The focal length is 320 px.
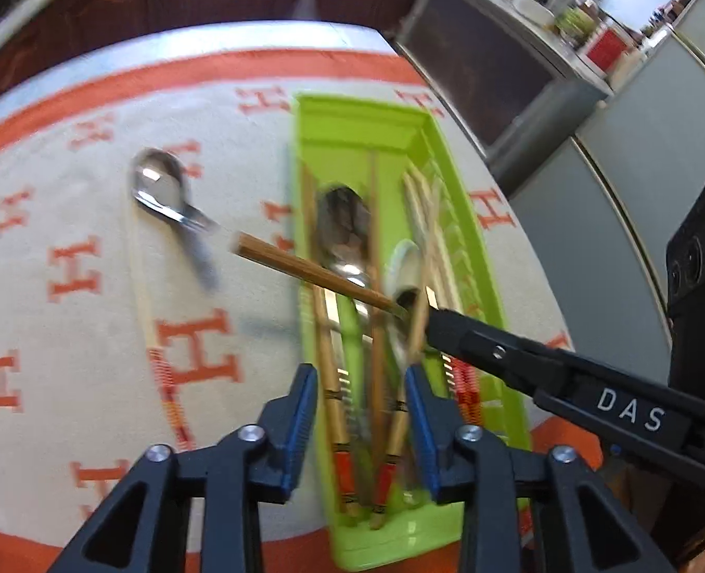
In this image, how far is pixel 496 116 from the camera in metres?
0.599

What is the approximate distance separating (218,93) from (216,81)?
26mm

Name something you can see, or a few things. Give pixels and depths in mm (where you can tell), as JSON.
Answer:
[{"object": "white-and-orange H-patterned cloth", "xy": [85, 281]}, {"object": "long lime-green plastic utensil tray", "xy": [361, 110], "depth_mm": 228}, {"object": "shiny metal soup spoon", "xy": [161, 188], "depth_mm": 198}]

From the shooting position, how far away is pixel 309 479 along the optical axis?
0.510 feet

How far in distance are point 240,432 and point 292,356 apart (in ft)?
0.350

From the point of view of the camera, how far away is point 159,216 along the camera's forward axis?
19.1 centimetres

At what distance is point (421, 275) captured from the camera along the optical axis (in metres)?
0.200

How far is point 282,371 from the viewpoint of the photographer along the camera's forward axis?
17.7cm

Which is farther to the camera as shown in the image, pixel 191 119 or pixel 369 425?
pixel 191 119

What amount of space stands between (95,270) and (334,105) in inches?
8.36

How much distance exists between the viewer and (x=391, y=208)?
0.239 m

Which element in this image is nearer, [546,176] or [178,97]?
[178,97]

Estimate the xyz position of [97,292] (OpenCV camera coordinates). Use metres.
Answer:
(-0.167, 0.004, 0.161)

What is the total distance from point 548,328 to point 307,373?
227 mm

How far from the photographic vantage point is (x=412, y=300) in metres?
0.186

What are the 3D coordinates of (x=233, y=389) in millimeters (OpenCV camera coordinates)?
(-67, 58, 166)

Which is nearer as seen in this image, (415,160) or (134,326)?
(134,326)

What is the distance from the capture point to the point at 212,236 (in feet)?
0.645
